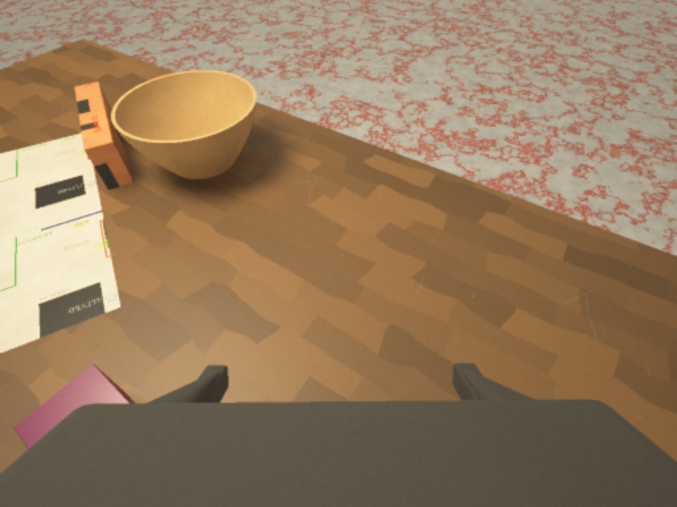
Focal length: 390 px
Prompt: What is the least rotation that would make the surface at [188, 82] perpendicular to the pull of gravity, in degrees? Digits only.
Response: 74

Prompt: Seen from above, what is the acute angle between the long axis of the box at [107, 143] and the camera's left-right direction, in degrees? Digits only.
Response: 63

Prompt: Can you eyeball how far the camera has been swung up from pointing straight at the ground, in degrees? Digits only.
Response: 41

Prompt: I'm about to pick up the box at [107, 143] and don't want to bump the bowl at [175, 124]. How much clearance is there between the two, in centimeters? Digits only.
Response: 1.1

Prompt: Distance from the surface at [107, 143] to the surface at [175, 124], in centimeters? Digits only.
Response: 9.2

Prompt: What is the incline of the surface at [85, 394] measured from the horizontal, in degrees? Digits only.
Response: 0

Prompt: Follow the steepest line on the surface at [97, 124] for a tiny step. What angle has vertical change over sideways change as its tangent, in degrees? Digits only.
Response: 0

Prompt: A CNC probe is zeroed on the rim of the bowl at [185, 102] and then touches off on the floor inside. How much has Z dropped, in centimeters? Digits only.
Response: 6.8

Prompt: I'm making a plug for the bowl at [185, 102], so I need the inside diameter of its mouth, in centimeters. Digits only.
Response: 13.8

